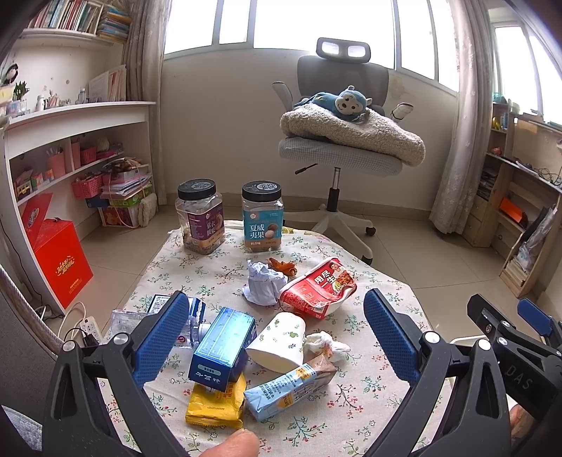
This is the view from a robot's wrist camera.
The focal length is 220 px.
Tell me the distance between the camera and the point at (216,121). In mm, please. Roughly 1174 millimetres.
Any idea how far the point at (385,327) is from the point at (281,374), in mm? Roughly 254 millimetres.
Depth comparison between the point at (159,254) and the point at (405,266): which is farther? The point at (405,266).
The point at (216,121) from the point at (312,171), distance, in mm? Roughly 691 millimetres.
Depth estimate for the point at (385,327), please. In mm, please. Roughly 85 millimetres.
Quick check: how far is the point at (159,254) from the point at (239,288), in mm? Roughly 253 millimetres.
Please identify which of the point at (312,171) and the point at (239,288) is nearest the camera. The point at (239,288).
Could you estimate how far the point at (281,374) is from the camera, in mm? Roughly 272 millimetres.
